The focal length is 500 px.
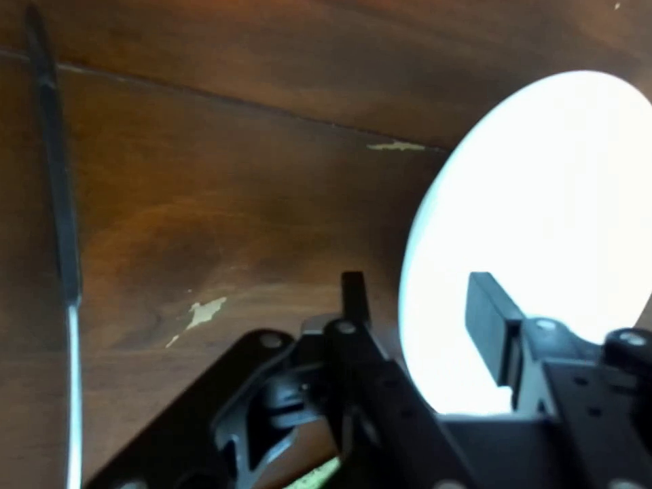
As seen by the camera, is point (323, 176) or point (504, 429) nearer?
point (504, 429)

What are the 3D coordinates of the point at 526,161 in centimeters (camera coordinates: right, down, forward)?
(7.9, -3.3, 19.8)

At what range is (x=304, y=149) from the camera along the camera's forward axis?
16.2 cm

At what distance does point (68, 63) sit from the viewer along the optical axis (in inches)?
4.98

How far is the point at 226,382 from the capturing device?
0.339 feet

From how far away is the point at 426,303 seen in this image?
7.42 inches

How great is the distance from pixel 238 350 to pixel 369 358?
0.102ft

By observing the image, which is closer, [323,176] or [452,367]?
[323,176]

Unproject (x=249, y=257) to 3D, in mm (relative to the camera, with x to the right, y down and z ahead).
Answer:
(-25, 4, 164)

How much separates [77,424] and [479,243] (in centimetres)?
15.7

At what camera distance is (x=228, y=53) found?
5.65 inches

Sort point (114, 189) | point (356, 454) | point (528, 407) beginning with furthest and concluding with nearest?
point (114, 189), point (528, 407), point (356, 454)

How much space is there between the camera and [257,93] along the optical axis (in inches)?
5.92

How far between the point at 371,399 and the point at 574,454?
34 millimetres

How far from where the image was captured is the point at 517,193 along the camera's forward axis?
203 millimetres

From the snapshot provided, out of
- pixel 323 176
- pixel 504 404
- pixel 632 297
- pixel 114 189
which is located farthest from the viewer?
pixel 632 297

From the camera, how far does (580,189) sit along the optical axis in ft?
0.703

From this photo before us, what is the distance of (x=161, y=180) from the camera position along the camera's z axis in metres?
0.145

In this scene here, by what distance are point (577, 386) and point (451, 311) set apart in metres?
0.104

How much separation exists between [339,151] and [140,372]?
0.097 metres

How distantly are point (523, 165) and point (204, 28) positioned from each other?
0.131 metres

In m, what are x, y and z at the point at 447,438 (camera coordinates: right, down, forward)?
(0.019, 0.031, 0.079)

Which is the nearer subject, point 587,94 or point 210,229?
point 210,229
